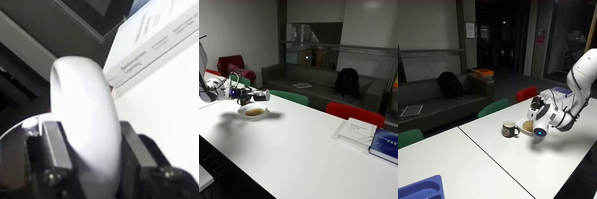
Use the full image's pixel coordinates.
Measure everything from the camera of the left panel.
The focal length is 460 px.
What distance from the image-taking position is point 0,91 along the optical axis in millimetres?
5426

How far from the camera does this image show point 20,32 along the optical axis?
4603 millimetres

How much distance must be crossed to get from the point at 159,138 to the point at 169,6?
0.311 metres

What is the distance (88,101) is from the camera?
6.33 inches

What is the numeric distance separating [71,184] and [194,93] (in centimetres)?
53.4

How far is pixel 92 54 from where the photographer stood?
4490mm

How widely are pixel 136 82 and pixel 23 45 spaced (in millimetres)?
3981

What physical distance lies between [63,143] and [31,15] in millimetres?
4492

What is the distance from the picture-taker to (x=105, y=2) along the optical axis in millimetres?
4938

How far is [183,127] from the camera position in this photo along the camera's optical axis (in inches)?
23.51

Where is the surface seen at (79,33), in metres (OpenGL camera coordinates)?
(-0.202, 0.646, -4.551)

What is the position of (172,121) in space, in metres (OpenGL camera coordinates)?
(0.090, -0.028, -0.630)

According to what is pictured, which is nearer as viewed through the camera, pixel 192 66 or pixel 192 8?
pixel 192 66

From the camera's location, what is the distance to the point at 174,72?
2.426 feet

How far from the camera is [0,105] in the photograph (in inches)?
222.06

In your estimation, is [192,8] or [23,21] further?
[23,21]

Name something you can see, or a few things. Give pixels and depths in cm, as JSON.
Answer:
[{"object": "white rounded handle", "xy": [84, 109], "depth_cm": 15.9}]
